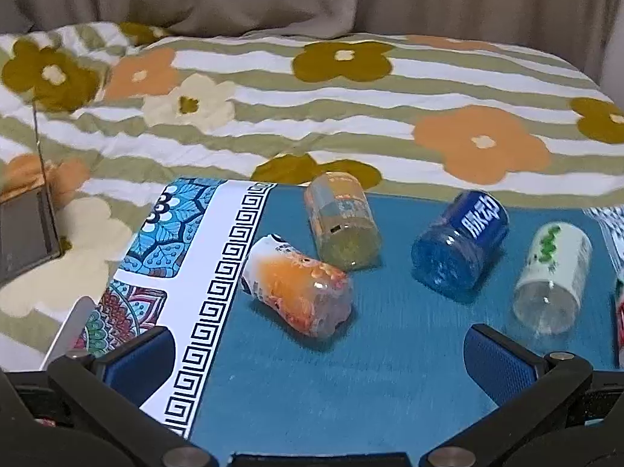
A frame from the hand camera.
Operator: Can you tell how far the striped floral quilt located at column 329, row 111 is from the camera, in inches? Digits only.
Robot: 38.6
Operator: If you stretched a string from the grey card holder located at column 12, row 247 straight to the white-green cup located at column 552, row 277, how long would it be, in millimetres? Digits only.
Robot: 848
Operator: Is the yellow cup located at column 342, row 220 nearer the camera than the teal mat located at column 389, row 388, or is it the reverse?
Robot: teal mat
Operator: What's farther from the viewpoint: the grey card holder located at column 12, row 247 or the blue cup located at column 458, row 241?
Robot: grey card holder
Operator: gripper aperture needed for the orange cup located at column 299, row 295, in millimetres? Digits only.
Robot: 55
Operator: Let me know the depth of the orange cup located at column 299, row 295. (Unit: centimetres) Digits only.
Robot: 34.4
